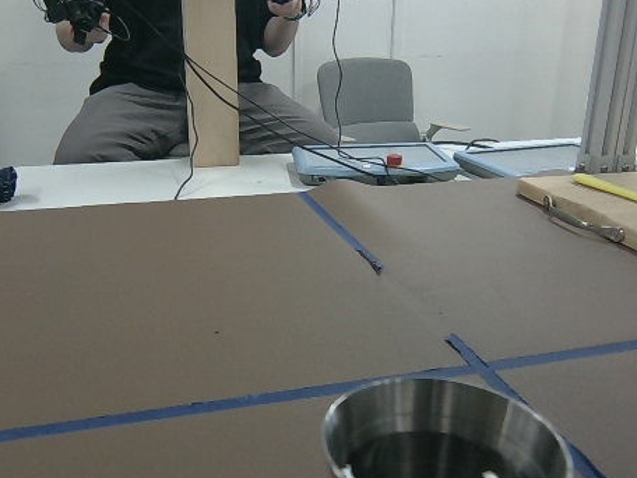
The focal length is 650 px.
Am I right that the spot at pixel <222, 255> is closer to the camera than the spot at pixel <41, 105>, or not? yes
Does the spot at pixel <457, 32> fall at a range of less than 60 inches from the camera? no
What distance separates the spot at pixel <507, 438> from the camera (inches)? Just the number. 5.6
